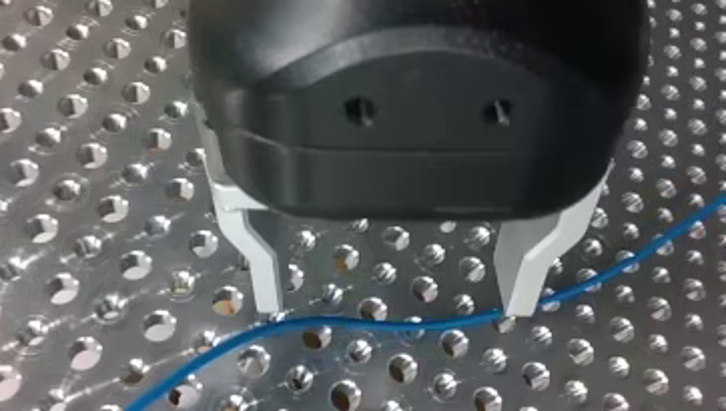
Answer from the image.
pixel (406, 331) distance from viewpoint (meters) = 0.190
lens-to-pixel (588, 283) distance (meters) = 0.210
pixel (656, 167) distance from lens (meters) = 0.248
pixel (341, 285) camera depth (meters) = 0.192
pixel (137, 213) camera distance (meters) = 0.187
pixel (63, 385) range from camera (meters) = 0.160
